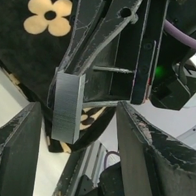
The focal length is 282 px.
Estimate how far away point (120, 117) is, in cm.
12.2
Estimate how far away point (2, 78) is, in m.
0.697
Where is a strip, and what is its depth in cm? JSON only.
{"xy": [68, 106], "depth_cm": 14.4}
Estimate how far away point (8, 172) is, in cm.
7.7
